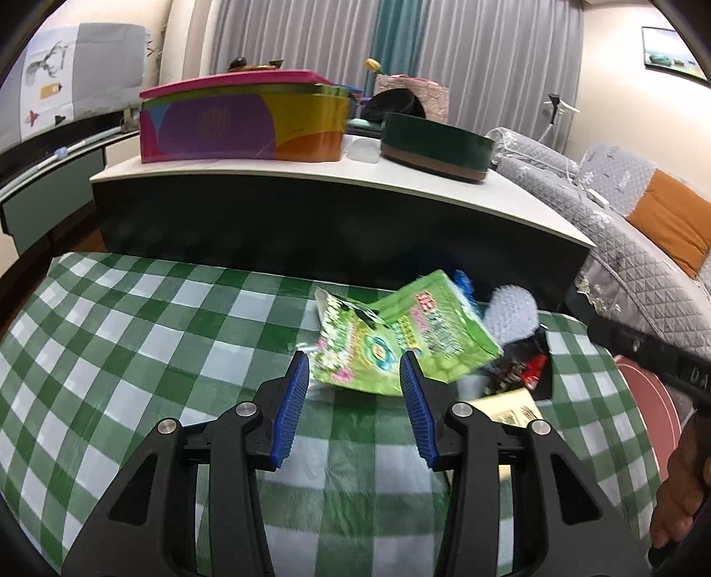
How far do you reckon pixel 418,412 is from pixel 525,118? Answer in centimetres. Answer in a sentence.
The real-world distance between pixel 418,412 and pixel 525,118 is approximately 244.5 cm.
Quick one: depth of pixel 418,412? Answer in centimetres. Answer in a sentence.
The camera's distance to pixel 418,412 comes out to 8.4 cm.
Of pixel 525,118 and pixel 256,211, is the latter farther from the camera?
No
